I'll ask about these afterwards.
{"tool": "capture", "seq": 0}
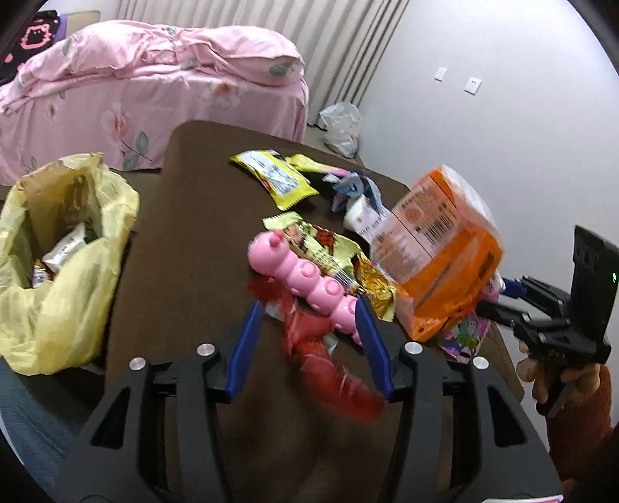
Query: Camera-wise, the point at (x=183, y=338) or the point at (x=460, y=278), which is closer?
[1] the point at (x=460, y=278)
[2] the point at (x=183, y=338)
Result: 2
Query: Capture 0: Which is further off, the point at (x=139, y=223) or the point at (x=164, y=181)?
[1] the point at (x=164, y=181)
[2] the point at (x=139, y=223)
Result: 1
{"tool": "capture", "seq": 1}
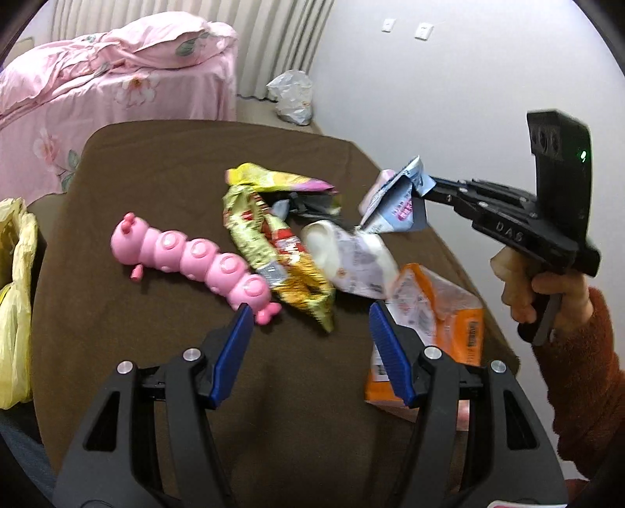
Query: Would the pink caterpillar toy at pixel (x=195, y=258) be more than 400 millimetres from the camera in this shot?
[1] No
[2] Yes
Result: 1
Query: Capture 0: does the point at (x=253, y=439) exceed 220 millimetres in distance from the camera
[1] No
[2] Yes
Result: 1
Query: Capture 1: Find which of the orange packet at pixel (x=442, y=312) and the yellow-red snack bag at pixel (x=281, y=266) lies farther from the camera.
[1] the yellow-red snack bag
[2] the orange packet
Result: 2
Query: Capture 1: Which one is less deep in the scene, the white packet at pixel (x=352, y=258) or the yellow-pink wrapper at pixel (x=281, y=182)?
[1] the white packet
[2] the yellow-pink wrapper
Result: 1
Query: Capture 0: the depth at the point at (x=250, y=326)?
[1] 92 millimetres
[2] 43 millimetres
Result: 1
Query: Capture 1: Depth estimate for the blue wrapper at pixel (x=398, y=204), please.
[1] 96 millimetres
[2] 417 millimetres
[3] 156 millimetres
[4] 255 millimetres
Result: 3
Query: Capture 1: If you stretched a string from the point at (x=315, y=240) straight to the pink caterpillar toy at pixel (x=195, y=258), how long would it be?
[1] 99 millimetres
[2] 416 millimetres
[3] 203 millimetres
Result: 1
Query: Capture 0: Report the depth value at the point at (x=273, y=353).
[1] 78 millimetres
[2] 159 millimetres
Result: 2
